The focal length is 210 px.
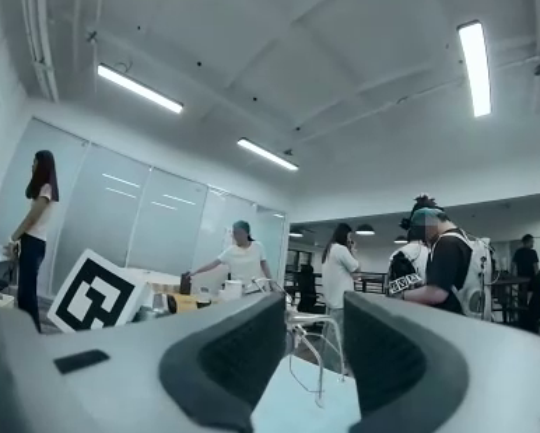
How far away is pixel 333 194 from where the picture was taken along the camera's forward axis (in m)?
4.37

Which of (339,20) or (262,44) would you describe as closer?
(339,20)

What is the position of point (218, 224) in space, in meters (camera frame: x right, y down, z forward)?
(-1.034, 0.175, 4.351)

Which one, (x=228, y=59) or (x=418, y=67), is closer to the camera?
(x=418, y=67)

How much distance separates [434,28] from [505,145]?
6.756 ft

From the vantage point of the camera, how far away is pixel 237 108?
3.56 metres

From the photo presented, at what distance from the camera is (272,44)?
2272 mm

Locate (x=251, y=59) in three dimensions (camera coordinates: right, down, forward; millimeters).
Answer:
(-355, -2209, 2582)

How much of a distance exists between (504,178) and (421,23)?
2429mm

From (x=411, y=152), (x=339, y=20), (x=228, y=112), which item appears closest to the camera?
(x=339, y=20)

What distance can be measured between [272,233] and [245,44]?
12.586 ft

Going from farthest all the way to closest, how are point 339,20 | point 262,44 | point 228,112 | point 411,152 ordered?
point 228,112
point 411,152
point 262,44
point 339,20

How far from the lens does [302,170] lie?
5.28m

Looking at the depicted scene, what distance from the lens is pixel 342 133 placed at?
12.170 feet

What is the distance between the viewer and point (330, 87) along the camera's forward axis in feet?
9.12

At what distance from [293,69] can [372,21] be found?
50.89 inches

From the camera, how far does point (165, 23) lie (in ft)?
6.93

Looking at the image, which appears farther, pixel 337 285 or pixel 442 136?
pixel 442 136

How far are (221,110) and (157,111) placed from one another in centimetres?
131.0

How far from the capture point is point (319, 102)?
10.341 feet

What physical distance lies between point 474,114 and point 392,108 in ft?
4.94

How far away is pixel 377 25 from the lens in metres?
1.64

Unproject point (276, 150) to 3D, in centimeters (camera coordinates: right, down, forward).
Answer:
(12.1, -155.1, 486.8)
